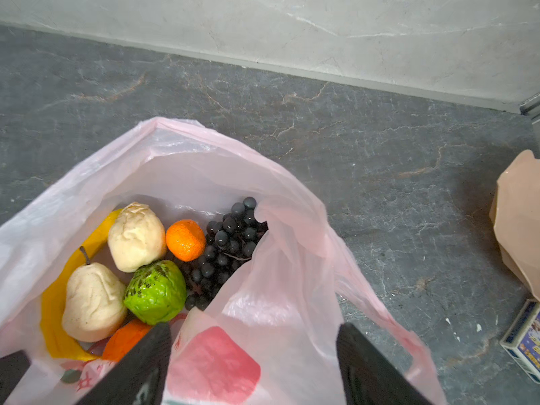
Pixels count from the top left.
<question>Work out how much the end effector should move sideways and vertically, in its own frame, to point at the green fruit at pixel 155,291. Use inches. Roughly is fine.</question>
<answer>Left by 4 inches, down by 4 inches.</answer>
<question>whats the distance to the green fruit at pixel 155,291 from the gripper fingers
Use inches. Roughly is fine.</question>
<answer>8 inches.</answer>
